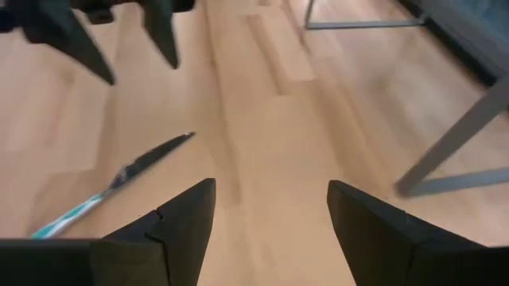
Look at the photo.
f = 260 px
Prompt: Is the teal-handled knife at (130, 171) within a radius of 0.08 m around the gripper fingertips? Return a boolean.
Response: False

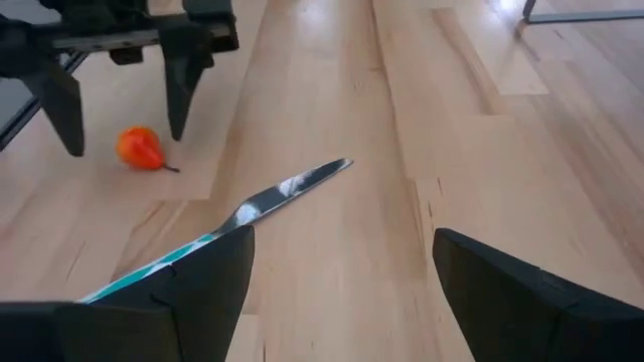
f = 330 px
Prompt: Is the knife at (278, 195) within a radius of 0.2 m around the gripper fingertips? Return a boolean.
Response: True

